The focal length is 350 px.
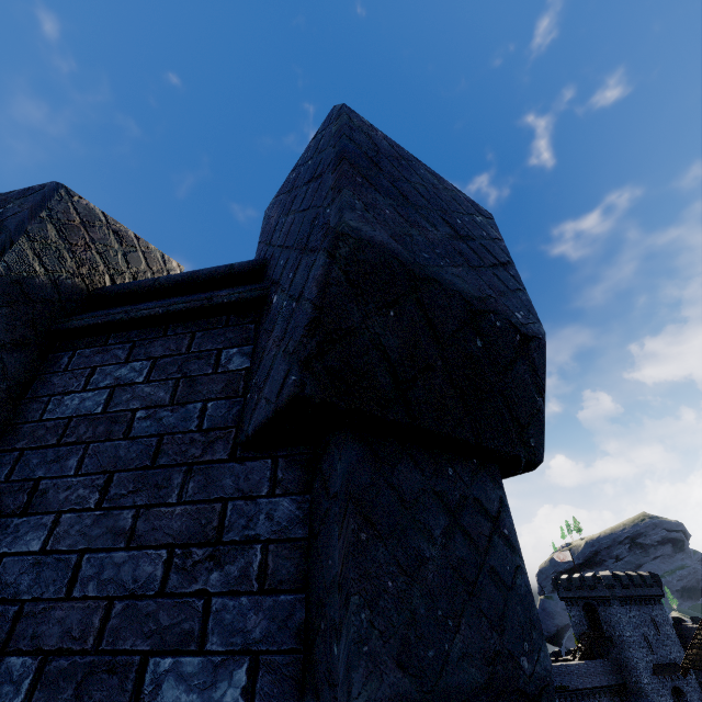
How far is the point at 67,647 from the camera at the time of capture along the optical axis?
1175 millimetres

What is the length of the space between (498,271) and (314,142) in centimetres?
135

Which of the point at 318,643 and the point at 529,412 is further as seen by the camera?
the point at 529,412

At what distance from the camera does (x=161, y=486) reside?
144 cm

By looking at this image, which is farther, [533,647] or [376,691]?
[533,647]

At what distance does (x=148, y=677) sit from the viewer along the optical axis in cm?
108

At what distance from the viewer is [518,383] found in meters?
1.71

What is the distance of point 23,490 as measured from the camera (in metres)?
1.57

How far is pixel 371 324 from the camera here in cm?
130

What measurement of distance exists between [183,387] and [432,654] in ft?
4.76

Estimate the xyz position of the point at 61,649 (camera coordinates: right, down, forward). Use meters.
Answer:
(-0.97, 1.00, 1.17)

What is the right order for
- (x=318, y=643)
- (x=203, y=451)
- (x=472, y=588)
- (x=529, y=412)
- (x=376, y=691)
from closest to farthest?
(x=376, y=691) → (x=318, y=643) → (x=472, y=588) → (x=203, y=451) → (x=529, y=412)

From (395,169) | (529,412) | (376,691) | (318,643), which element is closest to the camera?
(376,691)

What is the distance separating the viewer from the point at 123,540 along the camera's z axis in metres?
1.35

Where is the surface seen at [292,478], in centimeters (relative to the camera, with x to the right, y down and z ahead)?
(-23, 49, 135)

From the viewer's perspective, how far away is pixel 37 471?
1.61 metres

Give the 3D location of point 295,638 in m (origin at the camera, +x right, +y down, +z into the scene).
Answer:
(-0.17, 0.87, 1.07)

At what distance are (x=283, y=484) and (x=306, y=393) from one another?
1.49ft

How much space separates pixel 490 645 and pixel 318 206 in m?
1.76

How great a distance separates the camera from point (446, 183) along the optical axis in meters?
2.32

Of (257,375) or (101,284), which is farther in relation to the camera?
(101,284)

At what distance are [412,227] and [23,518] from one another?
212cm

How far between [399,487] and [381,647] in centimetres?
45
